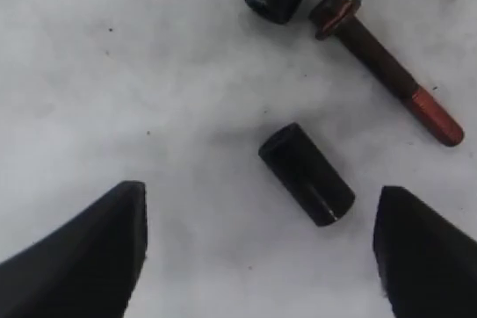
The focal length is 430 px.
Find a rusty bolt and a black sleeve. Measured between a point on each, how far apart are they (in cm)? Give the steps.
Rusty bolt: at (385, 69), depth ≈ 16.2 cm
Black sleeve: at (306, 175), depth ≈ 15.0 cm
Offset in the image plane ≈ 4.8 cm
Depth offset = 16.2 - 15.0 = 1.2 cm
Straight-line distance = sqrt(offset in the image plane^2 + depth offset^2) = sqrt(4.8^2 + 1.2^2) = 4.9 cm
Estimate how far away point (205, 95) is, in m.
0.159
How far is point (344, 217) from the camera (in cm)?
16.8
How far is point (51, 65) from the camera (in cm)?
15.2
